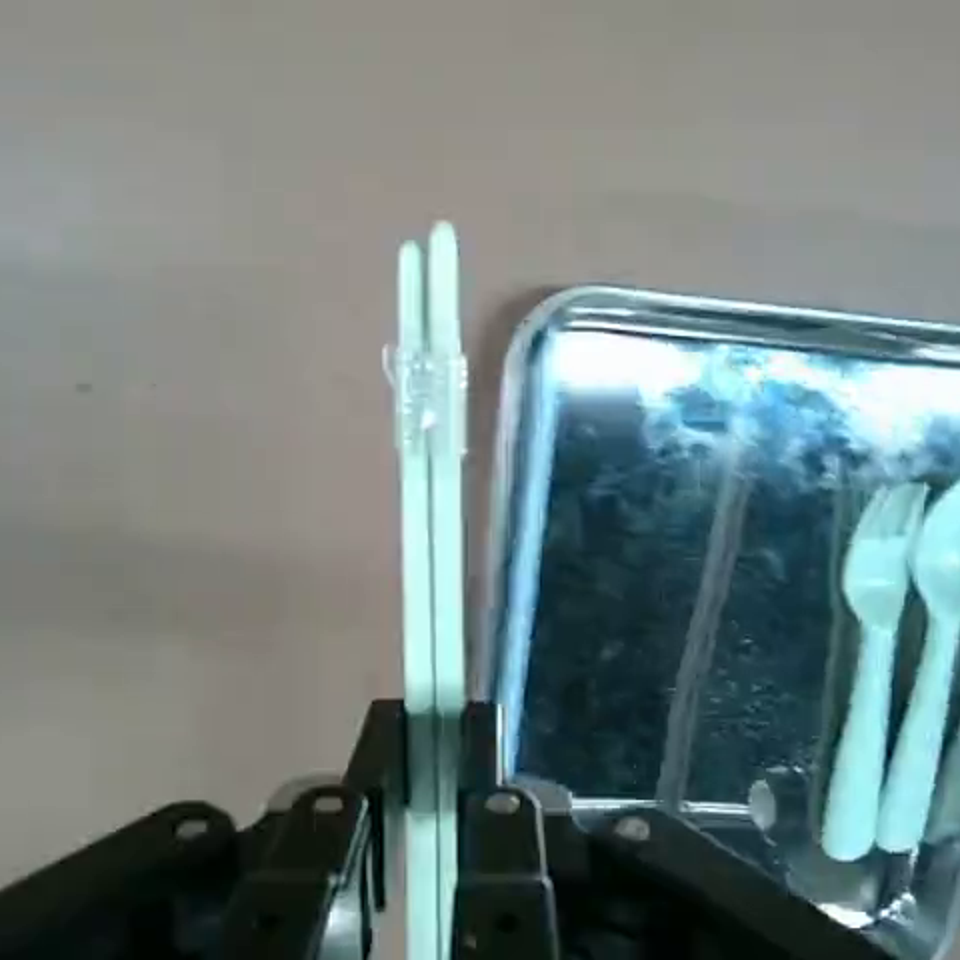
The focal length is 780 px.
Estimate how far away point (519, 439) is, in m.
0.269
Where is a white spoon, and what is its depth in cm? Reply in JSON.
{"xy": [959, 531], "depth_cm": 28.6}
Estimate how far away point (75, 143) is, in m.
0.237
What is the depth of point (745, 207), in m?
0.265
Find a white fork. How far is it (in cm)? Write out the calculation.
Pixel: (873, 581)
Endpoints: (835, 858), (892, 486)
Apparent size = sqrt((892 - 835)^2 + (858 - 486)^2) = 376 px
Actual size ≈ 15.1 cm
Depth = focal length * actual size / apparent size = 780 * 15.1 / 376 = 31.3 cm
